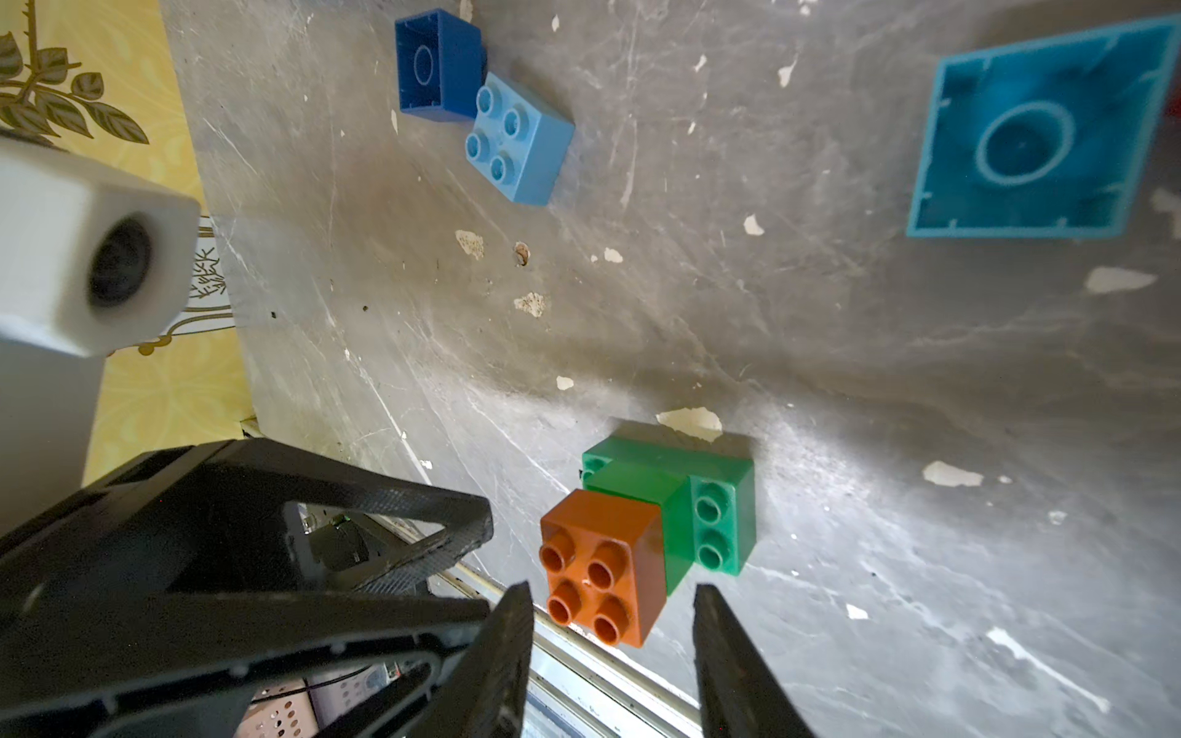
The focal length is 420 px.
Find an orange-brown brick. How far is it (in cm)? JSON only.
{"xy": [600, 551], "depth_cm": 11.2}
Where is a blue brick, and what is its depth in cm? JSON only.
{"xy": [1043, 116], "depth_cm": 7.9}
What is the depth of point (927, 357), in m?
0.113
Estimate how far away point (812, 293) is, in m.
0.125
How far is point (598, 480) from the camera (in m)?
0.140
